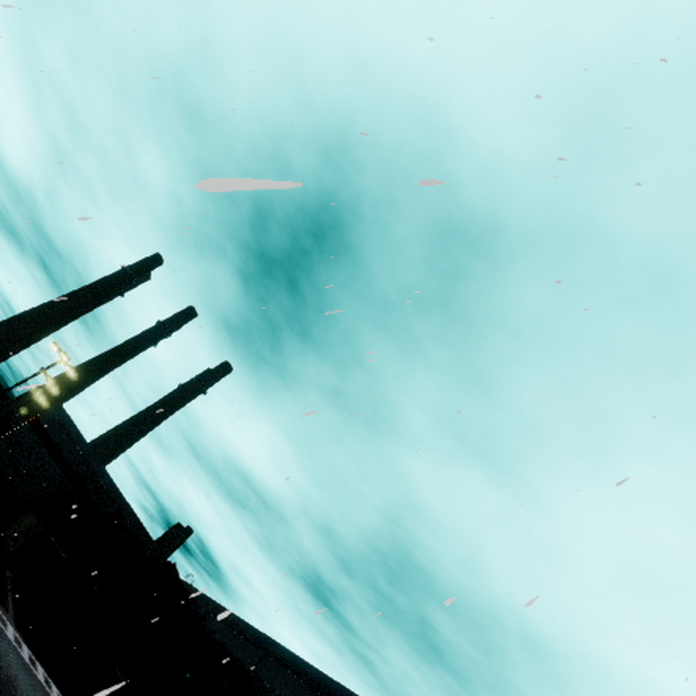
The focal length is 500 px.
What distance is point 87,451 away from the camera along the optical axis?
48.7 metres

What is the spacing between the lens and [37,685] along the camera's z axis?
23.4m

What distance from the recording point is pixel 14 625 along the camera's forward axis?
91.2ft

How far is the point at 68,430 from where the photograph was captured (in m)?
48.0

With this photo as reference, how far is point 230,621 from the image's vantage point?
1558 inches

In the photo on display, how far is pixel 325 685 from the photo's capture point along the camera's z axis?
2901 cm

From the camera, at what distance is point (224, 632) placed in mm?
39051

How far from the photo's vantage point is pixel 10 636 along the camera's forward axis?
2464 cm
